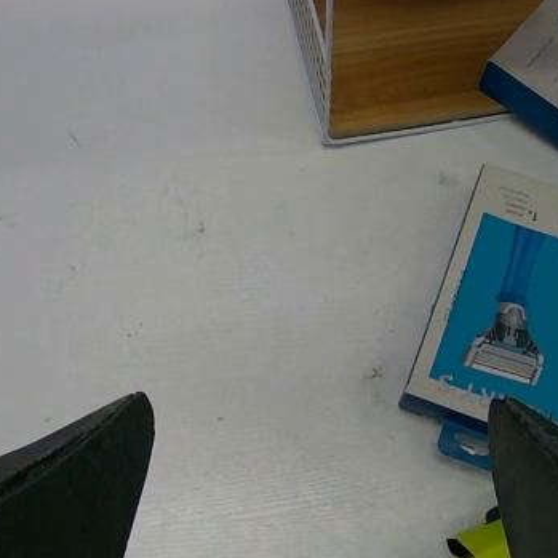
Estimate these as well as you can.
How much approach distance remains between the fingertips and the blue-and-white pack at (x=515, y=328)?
18 cm
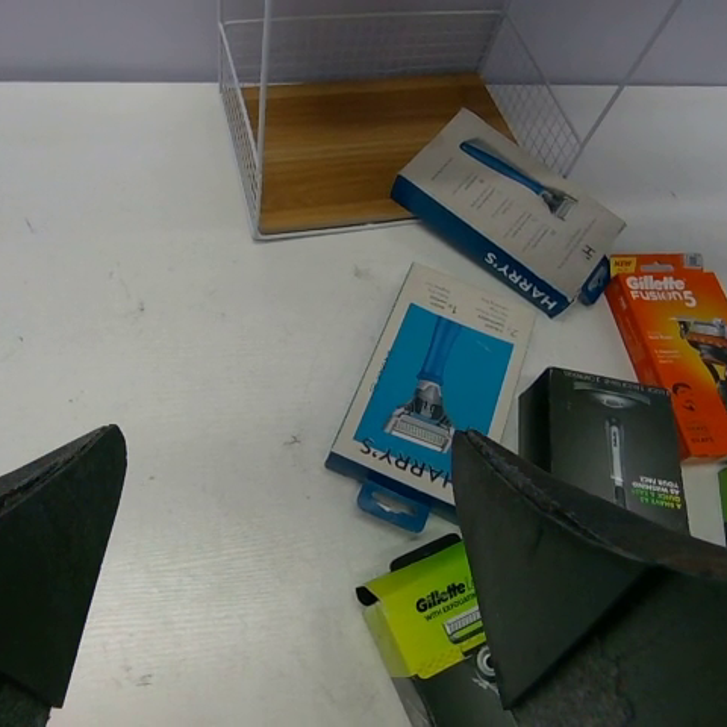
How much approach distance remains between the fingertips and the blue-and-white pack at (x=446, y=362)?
22 cm
